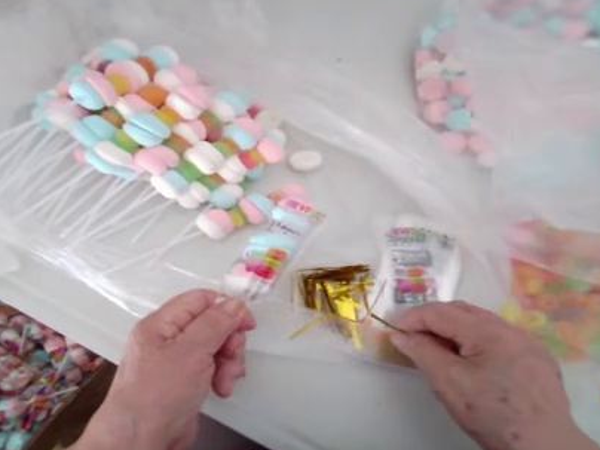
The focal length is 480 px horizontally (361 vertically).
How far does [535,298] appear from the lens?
37.1 centimetres

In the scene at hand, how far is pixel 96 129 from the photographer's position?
312 mm

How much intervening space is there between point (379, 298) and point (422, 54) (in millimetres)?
289

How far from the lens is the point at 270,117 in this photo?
0.391m

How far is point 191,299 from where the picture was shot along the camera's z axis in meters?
0.285

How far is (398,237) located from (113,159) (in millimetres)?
225

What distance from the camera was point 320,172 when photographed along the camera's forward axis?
397 mm

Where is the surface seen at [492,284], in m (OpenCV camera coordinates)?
(0.141, 0.058, 0.371)

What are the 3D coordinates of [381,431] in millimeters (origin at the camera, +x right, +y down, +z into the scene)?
(52, 183, 332)

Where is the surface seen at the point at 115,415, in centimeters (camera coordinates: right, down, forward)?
(-9.0, 12.1, 22.7)

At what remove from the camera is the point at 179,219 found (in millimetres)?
366

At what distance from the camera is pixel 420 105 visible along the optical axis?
0.431 m

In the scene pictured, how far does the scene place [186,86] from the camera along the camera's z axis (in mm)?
307

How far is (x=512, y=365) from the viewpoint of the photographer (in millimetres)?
258
